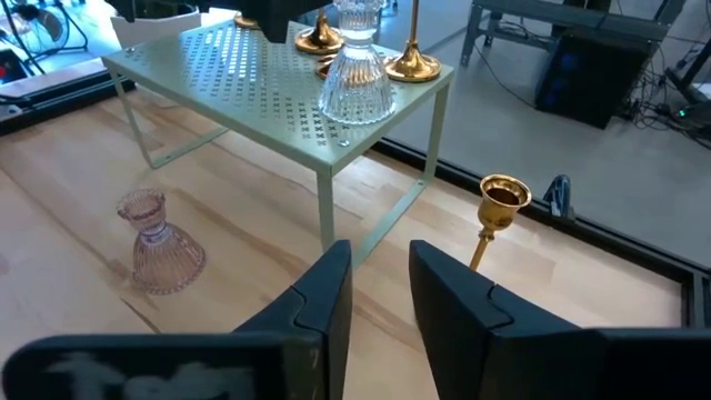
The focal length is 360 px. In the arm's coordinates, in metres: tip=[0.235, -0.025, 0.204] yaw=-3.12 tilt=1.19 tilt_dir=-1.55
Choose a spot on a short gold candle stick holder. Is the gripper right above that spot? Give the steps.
Short gold candle stick holder: pixel (319, 39)
Spot straight below the gripper: below the picture
Gap right in the picture ≈ -0.051 m
Gap up in the picture ≈ 0.370 m
Picture right, in the arm's axes = (cos(yaw), sin(yaw)) = (cos(-3.12), sin(-3.12)) = (-1.000, -0.022)
Picture up, in the arm's axes = (-sin(yaw), cos(yaw)) = (0.022, -1.000)
Move = gap right × picture right + gap up × picture up = -0.051 × (-1.000, -0.022) + 0.370 × (0.022, -1.000) = (0.059, -0.369) m
Goal = tip + move = (0.235, -0.025) + (0.059, -0.369) = (0.294, -0.394) m
Length of the move = √(0.059² + (-0.369)²) = 0.374 m
Lined up (within 0.02 m)? 0.374 ≥ 0.02, so no
